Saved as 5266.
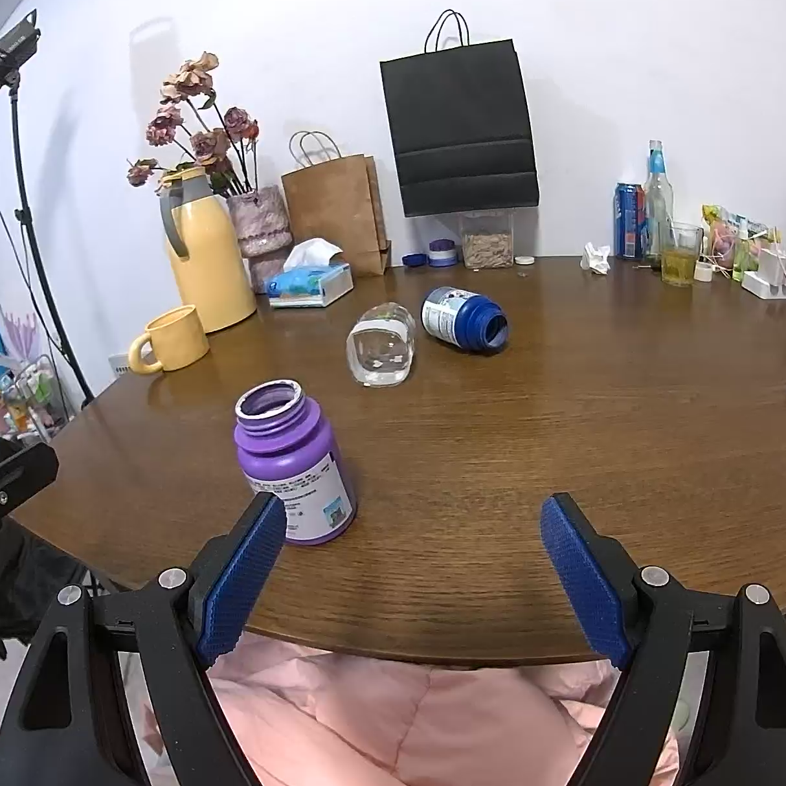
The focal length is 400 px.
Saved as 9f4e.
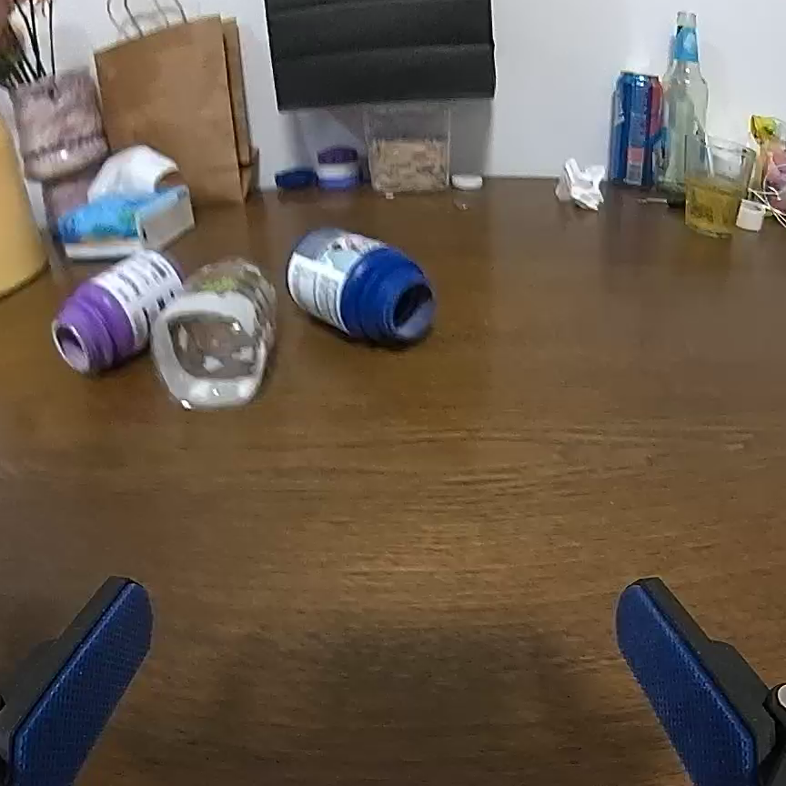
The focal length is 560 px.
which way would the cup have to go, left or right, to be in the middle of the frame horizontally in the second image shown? Left
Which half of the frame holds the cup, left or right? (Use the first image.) Left
